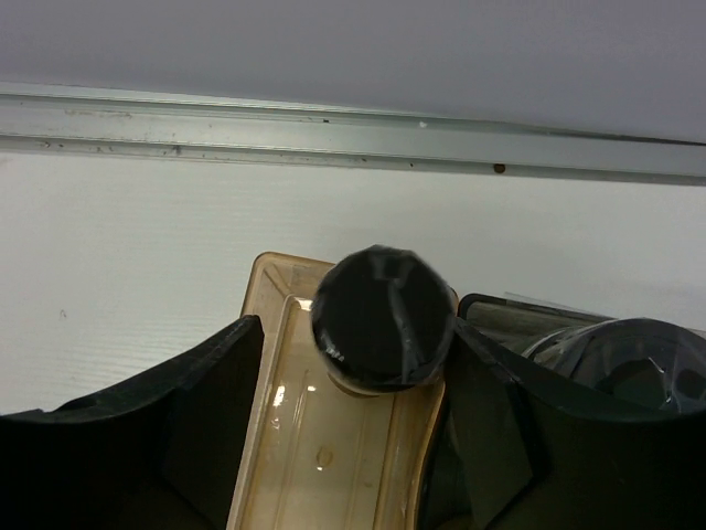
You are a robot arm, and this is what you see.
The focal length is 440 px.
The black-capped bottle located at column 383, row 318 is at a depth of 0.120 m.
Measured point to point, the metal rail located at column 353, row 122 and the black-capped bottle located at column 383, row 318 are 0.181 m apart.
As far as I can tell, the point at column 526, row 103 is 0.249 m from the camera.
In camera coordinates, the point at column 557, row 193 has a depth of 0.247 m.
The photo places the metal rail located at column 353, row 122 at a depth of 0.269 m.
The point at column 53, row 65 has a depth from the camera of 0.241 m.
